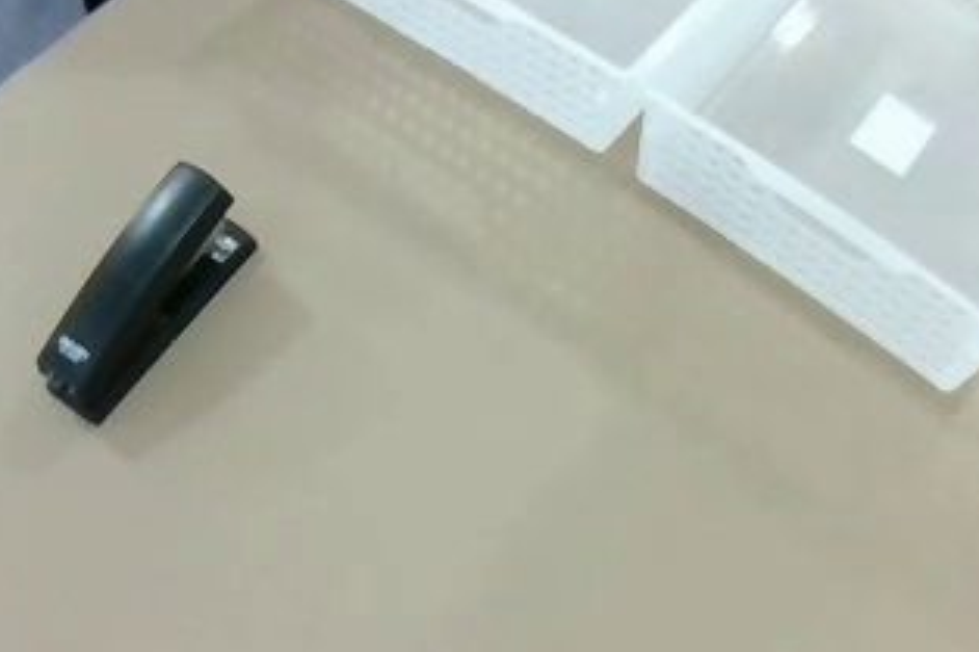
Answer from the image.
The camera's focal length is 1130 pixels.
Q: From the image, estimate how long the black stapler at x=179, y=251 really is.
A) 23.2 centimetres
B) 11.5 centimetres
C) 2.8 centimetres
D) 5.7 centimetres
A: B
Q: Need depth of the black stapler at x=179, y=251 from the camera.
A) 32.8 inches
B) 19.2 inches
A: B
